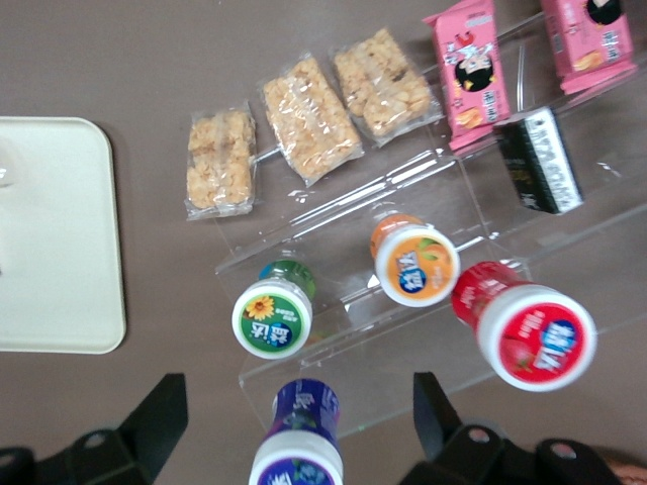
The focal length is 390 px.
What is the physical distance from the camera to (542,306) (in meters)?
0.20

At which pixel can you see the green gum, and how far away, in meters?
(274, 314), 0.268 meters

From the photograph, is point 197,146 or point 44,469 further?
point 197,146

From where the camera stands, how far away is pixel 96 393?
47.4 centimetres

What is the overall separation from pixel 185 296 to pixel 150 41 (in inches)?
10.83

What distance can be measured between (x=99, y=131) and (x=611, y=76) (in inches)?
19.51

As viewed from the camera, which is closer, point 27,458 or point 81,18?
point 27,458

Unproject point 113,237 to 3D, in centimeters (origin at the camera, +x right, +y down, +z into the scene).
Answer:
(-24.0, -0.6, 43.3)

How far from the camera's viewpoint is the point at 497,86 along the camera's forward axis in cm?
33.4

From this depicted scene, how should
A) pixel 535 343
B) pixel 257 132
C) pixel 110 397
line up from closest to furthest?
pixel 535 343 → pixel 257 132 → pixel 110 397

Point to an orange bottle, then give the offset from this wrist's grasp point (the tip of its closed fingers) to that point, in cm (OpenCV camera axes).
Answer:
(414, 260), offset (6.7, -4.2, 10.3)

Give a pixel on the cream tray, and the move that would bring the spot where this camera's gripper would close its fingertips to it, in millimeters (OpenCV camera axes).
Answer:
(51, 233), offset (-305, -64, 284)

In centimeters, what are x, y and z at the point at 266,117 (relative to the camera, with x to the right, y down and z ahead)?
(-6.4, -13.1, 40.6)

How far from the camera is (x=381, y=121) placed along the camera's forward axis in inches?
13.79

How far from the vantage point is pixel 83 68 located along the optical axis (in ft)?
1.33

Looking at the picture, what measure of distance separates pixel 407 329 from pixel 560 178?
23.6 cm

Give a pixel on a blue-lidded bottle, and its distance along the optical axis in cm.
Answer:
(301, 440), 22.7 cm

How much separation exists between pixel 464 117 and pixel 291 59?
0.605ft

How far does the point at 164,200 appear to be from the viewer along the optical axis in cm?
42.9

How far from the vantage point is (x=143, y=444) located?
10.7cm

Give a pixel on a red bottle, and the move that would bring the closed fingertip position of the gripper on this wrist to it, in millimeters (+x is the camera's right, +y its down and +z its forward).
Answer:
[526, 327], offset (112, -10, 44)

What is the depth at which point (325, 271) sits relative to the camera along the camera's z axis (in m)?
0.43
